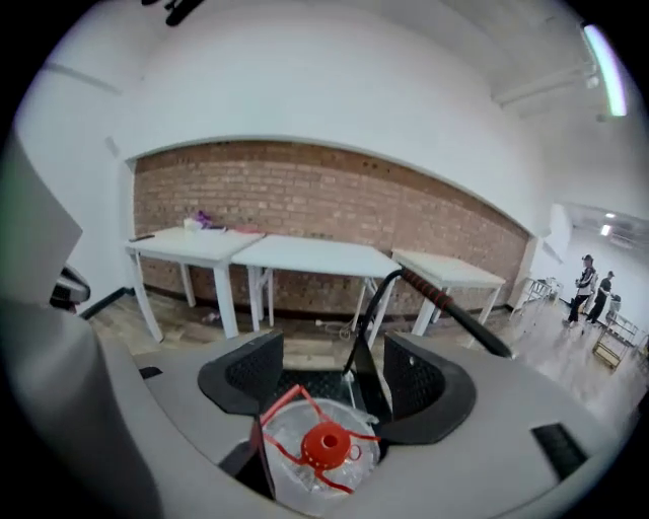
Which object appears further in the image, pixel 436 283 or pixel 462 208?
pixel 462 208

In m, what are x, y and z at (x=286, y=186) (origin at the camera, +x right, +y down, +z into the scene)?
(-0.327, -0.527, 1.018)

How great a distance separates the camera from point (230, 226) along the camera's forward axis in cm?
105.0

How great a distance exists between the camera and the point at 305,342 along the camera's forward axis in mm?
1108

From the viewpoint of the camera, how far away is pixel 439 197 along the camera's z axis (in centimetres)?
114.6

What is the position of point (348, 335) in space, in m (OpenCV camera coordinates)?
(0.142, 0.660, 1.245)

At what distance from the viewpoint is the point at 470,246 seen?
4.386 ft

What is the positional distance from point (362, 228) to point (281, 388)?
1146 millimetres

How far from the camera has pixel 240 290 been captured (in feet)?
3.977

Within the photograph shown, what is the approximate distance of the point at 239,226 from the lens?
41.70 inches

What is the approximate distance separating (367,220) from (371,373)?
3.296ft

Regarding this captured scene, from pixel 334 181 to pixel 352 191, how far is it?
150 millimetres

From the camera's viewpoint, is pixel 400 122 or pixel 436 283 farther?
pixel 400 122

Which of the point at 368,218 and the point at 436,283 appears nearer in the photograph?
the point at 436,283

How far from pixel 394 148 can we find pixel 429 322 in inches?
68.19

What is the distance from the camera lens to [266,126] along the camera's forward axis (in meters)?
0.759

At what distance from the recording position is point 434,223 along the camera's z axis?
121.6 cm
